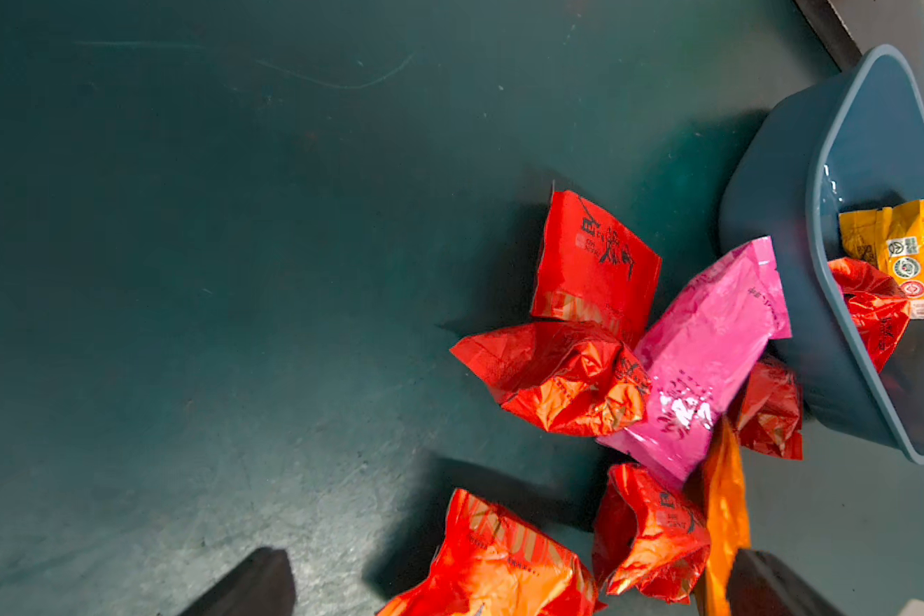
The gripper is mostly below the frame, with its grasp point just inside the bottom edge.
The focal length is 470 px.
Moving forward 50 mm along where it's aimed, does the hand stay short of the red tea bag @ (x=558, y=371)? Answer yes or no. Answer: Yes.
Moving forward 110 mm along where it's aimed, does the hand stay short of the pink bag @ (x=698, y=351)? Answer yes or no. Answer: Yes.
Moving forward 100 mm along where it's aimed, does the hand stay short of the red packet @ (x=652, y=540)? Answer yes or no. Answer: No.
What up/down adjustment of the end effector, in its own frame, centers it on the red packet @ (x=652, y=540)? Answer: 84 mm down.
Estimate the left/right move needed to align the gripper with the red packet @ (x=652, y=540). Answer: 60 mm to the right.
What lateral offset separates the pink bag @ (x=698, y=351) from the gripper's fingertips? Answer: 89 mm to the right.
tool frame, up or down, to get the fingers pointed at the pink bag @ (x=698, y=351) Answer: Down.
